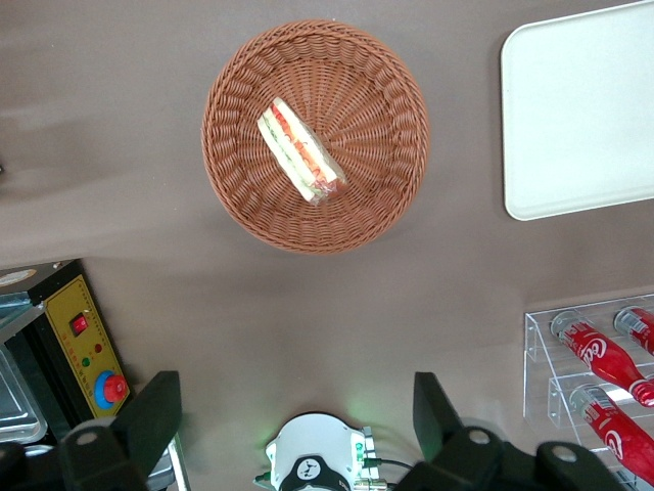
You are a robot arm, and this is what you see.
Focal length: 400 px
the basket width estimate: 29 centimeters
